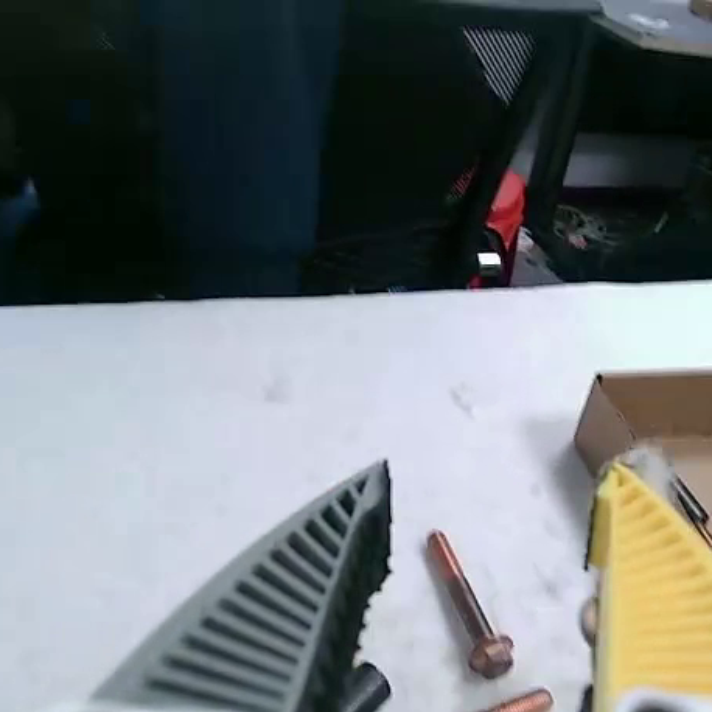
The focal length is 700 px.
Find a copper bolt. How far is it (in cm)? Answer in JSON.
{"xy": [492, 659], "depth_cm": 27.8}
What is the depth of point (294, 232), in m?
0.491
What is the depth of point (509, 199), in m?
1.295
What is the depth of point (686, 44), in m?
1.852
